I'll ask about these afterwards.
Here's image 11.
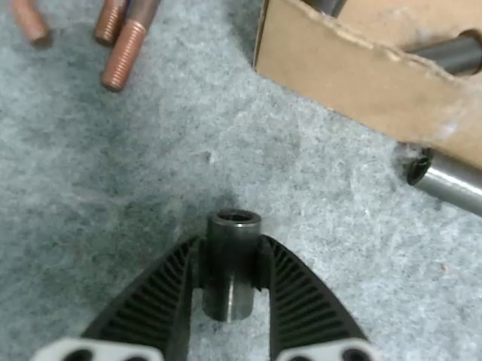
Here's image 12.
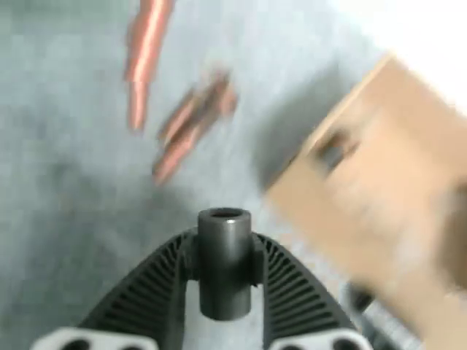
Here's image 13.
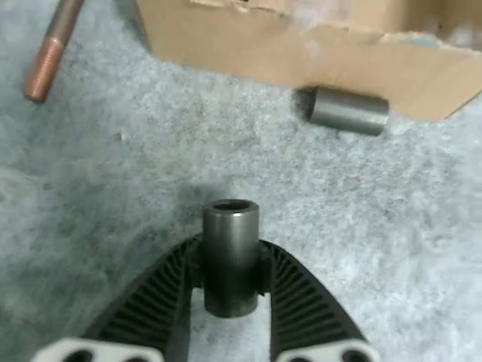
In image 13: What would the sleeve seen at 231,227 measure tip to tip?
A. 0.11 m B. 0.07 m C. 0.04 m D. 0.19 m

C.

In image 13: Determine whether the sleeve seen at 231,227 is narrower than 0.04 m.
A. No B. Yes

B.

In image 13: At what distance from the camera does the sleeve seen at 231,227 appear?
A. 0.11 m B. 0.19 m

A.

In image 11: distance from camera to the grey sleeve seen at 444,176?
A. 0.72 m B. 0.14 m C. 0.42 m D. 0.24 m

B.

